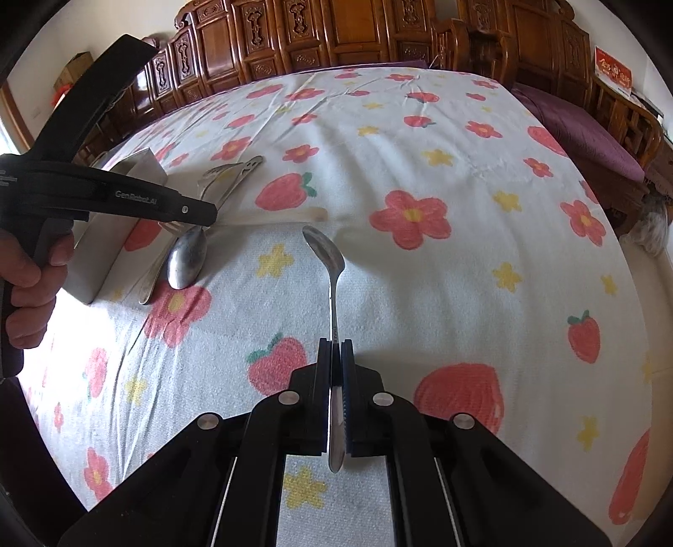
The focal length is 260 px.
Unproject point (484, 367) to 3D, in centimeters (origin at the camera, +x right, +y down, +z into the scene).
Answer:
(7.6, 4.3, 11.2)

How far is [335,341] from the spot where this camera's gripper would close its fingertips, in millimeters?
7

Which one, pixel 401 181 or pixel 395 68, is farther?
pixel 395 68

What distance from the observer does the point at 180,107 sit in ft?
3.542

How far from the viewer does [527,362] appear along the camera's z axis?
0.352 feet

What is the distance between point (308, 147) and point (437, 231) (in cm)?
16.2

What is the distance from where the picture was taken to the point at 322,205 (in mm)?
187

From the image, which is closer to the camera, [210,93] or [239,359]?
[239,359]

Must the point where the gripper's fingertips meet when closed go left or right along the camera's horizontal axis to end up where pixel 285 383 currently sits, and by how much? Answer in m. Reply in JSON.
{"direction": "left", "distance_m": 0.027}

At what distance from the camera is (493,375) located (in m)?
0.109

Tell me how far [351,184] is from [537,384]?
0.190 meters

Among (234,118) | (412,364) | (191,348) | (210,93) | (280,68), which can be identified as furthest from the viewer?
(210,93)

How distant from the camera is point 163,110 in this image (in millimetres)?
1087

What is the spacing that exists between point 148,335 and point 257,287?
0.098 m

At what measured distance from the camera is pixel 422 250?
0.154 m

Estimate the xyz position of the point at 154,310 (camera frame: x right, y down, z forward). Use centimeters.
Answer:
(-14.1, 2.0, 16.6)

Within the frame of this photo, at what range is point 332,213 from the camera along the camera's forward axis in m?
0.181

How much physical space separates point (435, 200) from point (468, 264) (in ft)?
0.191

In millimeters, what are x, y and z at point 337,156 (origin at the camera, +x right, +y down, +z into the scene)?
(2, -118, 220)

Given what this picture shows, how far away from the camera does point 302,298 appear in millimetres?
150

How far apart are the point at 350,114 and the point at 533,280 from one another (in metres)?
0.273

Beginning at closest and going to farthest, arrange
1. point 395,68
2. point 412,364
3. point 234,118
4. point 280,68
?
point 412,364
point 234,118
point 395,68
point 280,68

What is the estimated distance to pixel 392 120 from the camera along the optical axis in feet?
0.820

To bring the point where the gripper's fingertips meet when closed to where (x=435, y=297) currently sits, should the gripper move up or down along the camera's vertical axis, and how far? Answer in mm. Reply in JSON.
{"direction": "up", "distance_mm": 29}

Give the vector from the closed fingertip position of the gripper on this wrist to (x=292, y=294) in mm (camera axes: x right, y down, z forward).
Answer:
(-27, -30, 24)

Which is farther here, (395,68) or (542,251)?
(395,68)

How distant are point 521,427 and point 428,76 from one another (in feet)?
1.756
